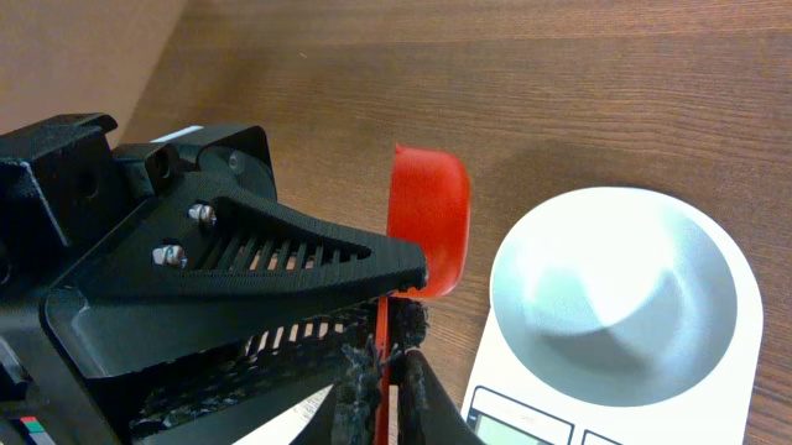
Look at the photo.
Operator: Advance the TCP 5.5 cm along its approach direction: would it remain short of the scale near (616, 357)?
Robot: yes
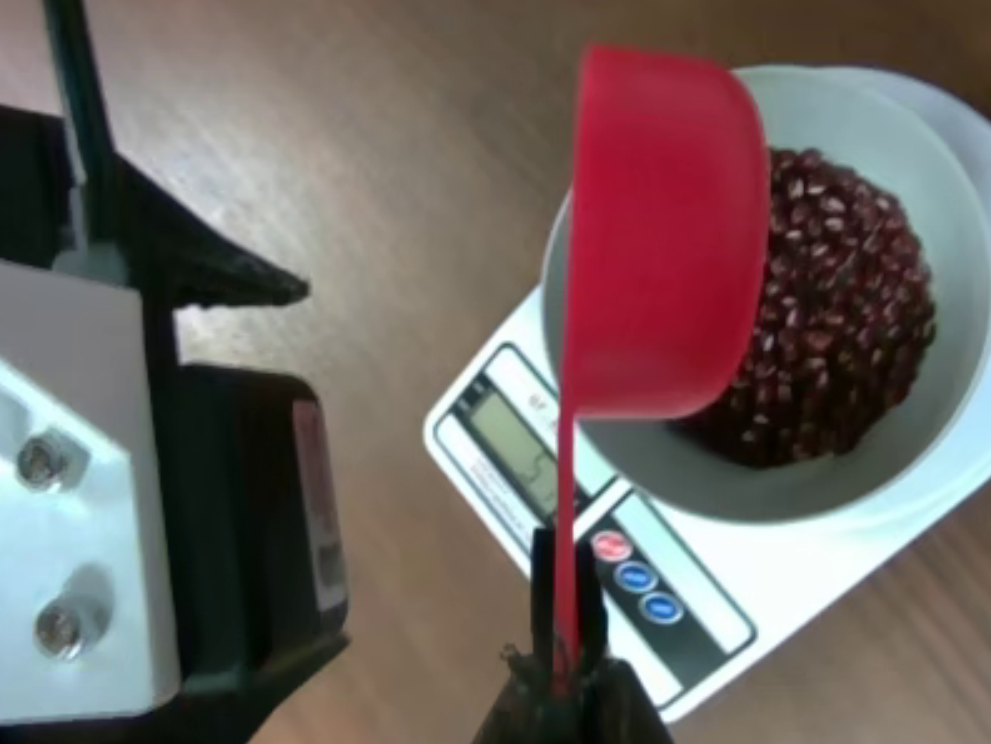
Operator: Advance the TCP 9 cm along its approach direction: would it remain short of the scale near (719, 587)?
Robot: yes
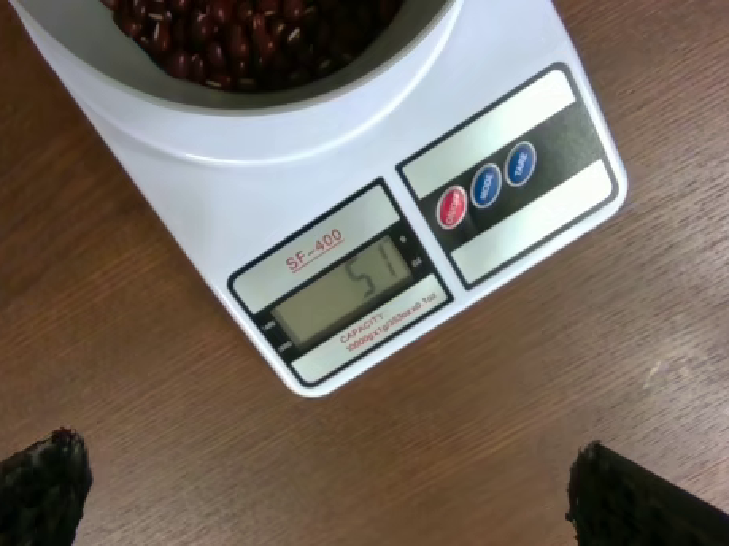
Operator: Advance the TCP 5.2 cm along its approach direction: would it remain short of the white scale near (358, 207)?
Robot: yes
